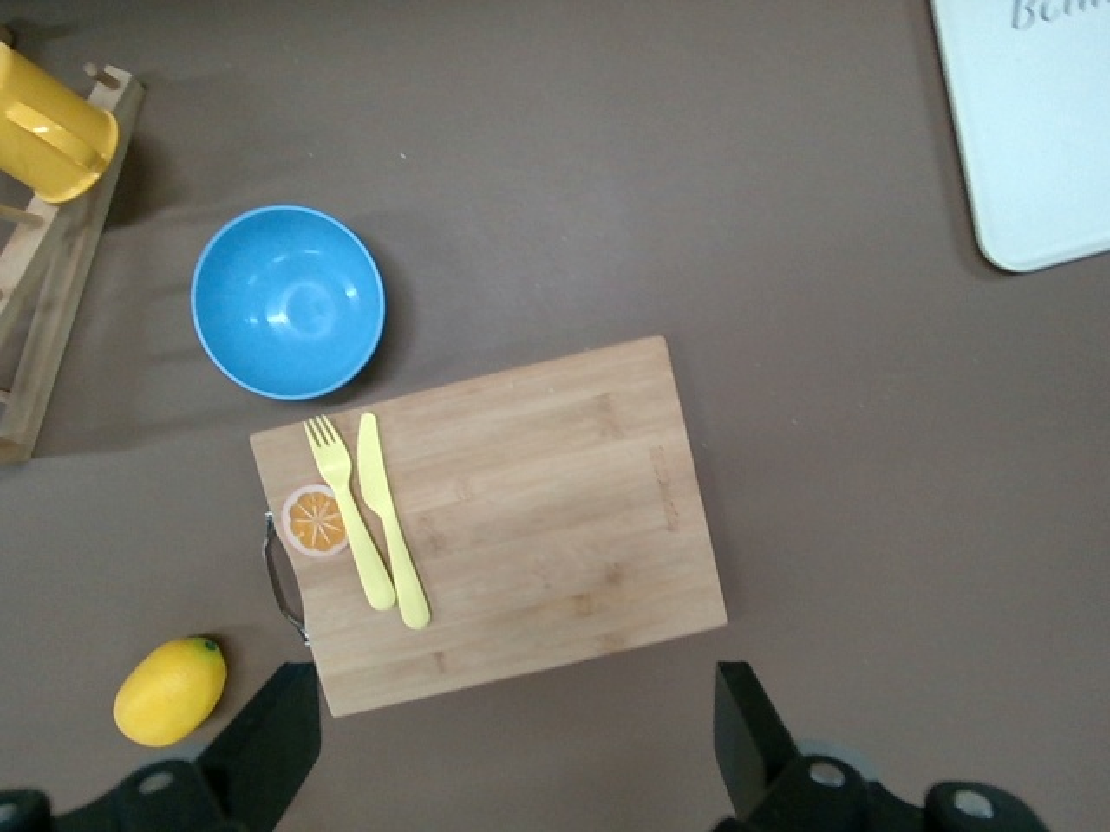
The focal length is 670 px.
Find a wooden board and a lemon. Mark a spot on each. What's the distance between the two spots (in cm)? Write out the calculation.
Wooden board: at (495, 520), depth ≈ 52.3 cm
Lemon: at (170, 690), depth ≈ 49.3 cm
Difference across the image ≈ 26.7 cm
Depth difference = 52.3 - 49.3 = 3.0 cm
Straight-line distance = √(difference across the image² + depth difference²) = √(26.7² + 3.0²) = 26.9 cm
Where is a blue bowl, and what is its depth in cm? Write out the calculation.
Location: (287, 302)
Edge pixels: (276, 399), (300, 207)
Apparent span = √((300 - 276)² + (399 - 207)²) = 193 px
Actual span ≈ 13.6 cm
Depth = focal length · actual span / apparent span = 670 · 13.6 / 193 = 47.2 cm
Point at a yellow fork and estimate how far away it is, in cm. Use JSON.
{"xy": [347, 515], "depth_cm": 51.4}
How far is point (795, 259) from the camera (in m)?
0.52
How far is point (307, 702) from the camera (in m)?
0.14
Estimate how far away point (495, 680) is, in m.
0.54
